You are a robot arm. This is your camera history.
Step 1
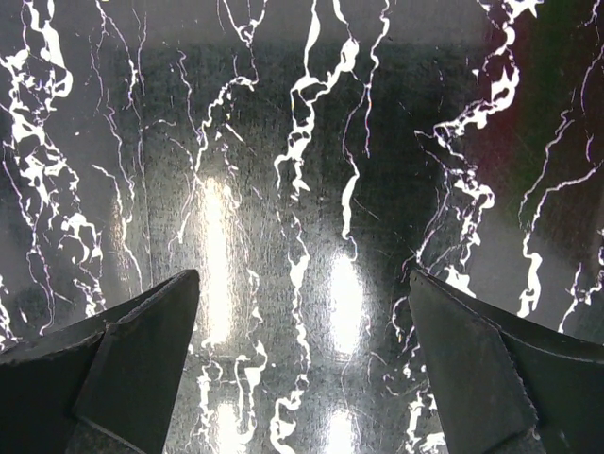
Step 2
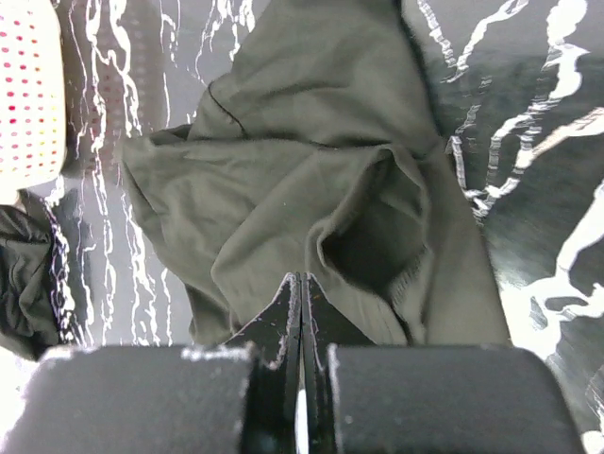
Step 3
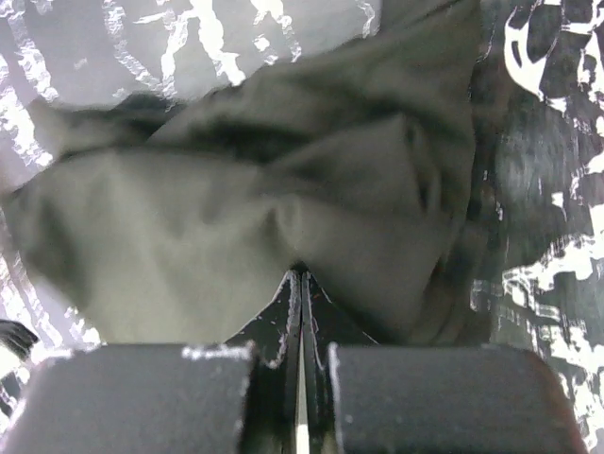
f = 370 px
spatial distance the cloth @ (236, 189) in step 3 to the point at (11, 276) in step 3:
309 mm
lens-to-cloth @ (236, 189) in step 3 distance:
143 mm
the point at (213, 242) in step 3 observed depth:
145 mm
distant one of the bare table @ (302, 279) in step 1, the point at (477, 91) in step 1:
the bare table @ (302, 279) in step 1
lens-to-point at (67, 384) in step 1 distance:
69 mm
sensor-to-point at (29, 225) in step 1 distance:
315 mm
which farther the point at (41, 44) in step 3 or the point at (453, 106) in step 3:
the point at (41, 44) in step 3
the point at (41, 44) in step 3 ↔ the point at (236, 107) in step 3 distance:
157 mm
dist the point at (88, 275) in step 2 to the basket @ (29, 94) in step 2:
198 mm
